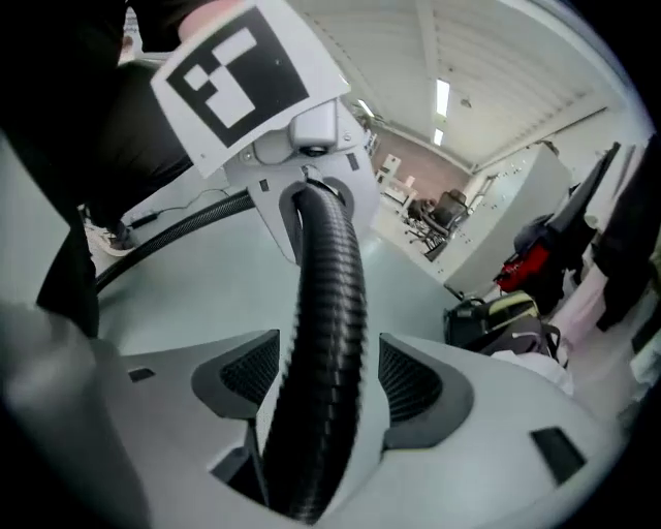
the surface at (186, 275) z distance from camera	38.3 cm
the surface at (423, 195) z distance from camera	472.4 cm
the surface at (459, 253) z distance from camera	136.7 cm
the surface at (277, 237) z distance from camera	14.9 cm
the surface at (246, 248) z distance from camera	56.2 cm
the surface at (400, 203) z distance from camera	505.6 cm
